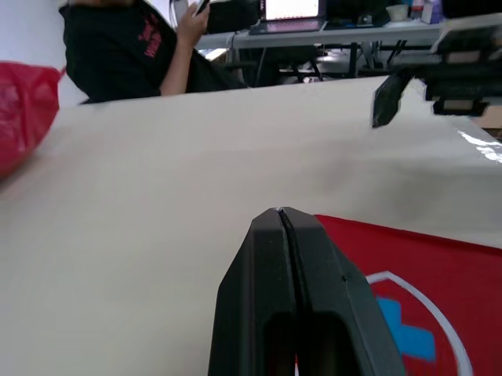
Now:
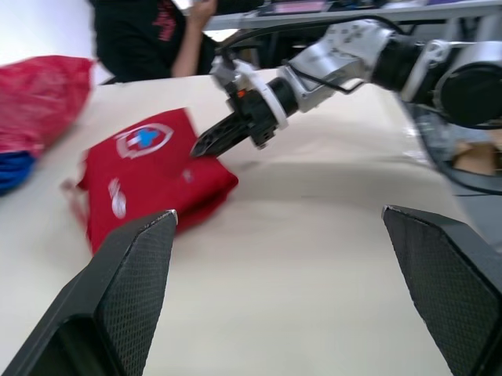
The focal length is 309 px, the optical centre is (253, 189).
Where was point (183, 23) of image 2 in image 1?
[174, 38]
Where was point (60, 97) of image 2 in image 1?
[8, 119]
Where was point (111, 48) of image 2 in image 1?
[87, 64]
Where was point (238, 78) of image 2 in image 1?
moved
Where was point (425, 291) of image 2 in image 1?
on the gripper
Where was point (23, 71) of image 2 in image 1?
out of view
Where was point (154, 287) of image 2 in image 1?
on the gripper
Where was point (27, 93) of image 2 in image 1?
out of view
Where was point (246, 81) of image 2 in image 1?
moved
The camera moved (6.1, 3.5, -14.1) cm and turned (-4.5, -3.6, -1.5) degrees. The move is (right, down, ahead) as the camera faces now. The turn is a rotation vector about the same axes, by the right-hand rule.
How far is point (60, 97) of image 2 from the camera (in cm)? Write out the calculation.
Match in image 1: (8, 119)
Lens distortion: too large to triangulate
Estimated depth ≈ 51.6 cm
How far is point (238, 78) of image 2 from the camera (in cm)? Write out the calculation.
Match in image 1: it moved, so can't triangulate
Estimated depth ≈ 33.6 cm
